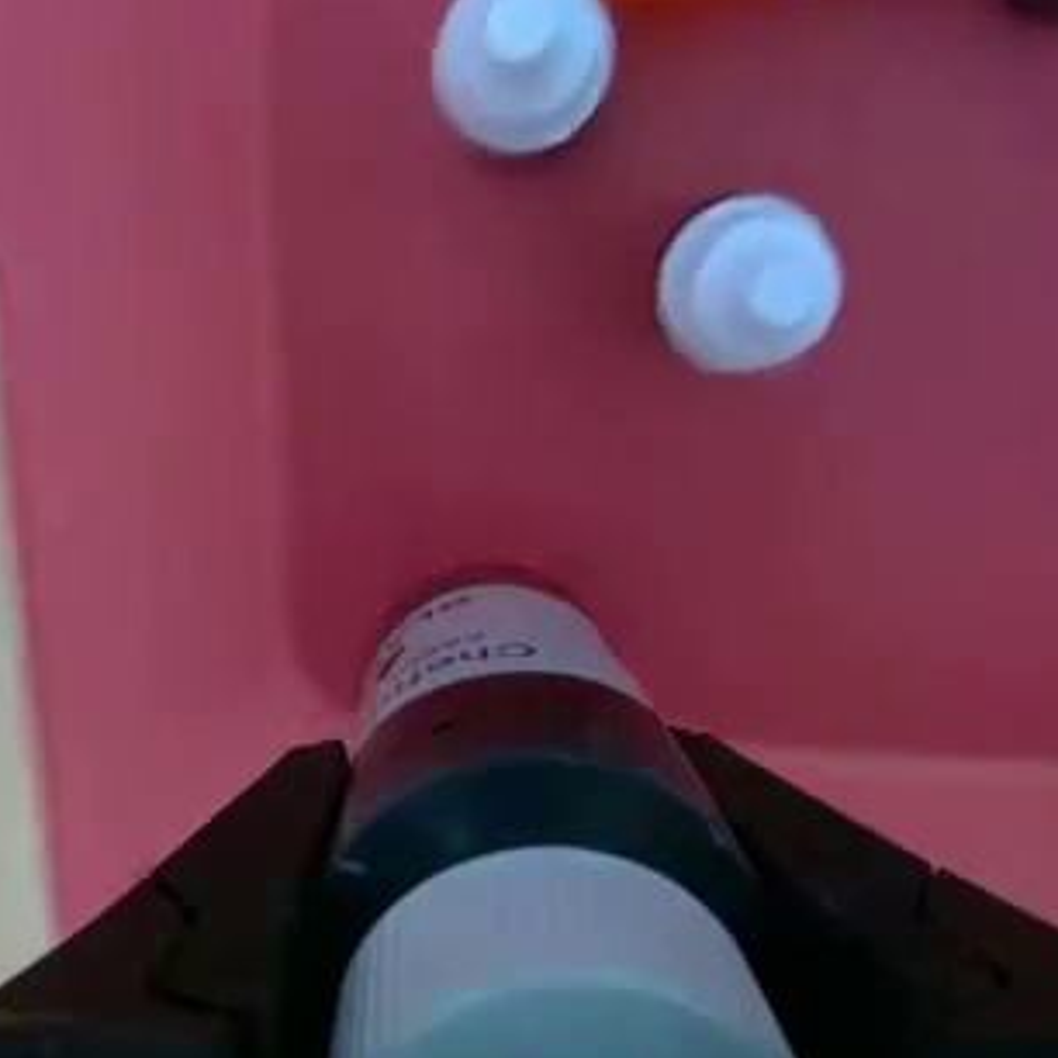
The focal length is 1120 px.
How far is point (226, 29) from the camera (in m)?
0.149
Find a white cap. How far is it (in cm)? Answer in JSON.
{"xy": [527, 36], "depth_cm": 11.0}
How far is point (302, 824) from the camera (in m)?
0.085
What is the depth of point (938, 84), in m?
0.141
